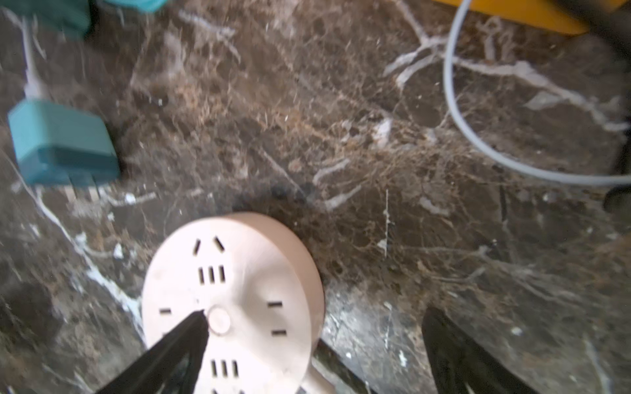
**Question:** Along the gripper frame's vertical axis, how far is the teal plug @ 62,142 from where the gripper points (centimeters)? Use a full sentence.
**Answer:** The TCP, moving up or down in gripper coordinates to center on the teal plug @ 62,142, needs to go 5.3cm up.

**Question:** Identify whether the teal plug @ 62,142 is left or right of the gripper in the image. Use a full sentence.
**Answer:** With the gripper as reference, the teal plug @ 62,142 sits to the left.

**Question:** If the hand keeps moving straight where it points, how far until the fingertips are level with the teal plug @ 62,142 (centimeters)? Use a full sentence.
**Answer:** The approach depth from the fingertips to the teal plug @ 62,142 is about 7.5cm.

